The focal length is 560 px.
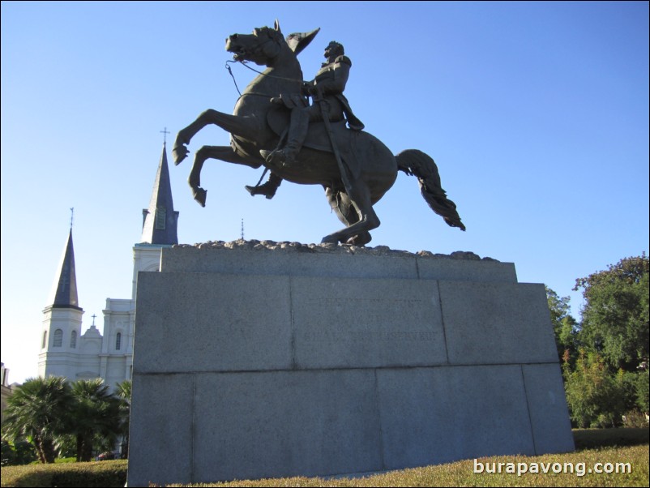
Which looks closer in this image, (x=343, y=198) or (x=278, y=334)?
(x=278, y=334)

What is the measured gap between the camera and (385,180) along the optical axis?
31.8 ft

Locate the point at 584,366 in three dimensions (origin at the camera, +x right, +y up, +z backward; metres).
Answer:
(15.01, -7.10, -32.31)

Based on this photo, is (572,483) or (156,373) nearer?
(572,483)

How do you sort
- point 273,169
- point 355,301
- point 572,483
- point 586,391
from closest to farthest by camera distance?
point 572,483 < point 355,301 < point 273,169 < point 586,391

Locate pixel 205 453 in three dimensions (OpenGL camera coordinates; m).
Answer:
(-1.33, -2.33, -6.22)

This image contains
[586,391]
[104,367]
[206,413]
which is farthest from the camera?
[104,367]

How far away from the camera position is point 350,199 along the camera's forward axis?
9312mm

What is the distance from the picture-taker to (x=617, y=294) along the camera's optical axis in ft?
72.5

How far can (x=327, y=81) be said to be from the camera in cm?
957

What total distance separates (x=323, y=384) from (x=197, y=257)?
2.31m

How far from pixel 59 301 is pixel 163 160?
22.9m

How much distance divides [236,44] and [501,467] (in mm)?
7479

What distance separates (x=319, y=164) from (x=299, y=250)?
6.49 feet

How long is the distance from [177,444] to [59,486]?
8.50ft

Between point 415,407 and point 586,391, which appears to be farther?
point 586,391

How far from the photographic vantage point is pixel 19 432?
2222 cm

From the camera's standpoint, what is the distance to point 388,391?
7176 mm

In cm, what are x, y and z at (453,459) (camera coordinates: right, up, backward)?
(163, -273, -711)

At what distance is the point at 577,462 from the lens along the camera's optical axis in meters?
5.45

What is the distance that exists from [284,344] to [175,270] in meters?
1.69

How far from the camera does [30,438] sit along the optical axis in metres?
24.3

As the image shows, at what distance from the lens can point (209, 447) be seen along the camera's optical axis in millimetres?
6254
